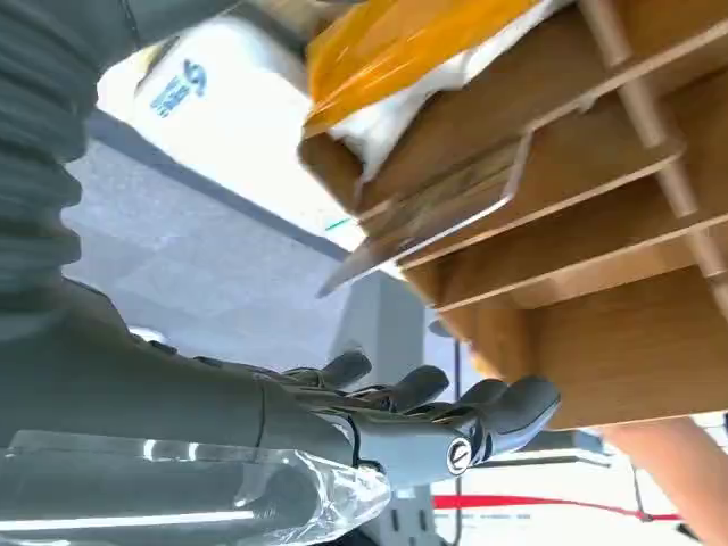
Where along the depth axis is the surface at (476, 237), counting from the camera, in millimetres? roughly 168 millimetres
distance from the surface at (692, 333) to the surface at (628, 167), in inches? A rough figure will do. roughly 4 inches
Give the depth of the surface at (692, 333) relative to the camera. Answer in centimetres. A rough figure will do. roughly 19 centimetres
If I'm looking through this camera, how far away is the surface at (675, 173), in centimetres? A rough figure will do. roughly 13 centimetres
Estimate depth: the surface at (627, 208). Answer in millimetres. roughly 156 millimetres
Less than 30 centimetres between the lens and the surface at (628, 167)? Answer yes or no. yes
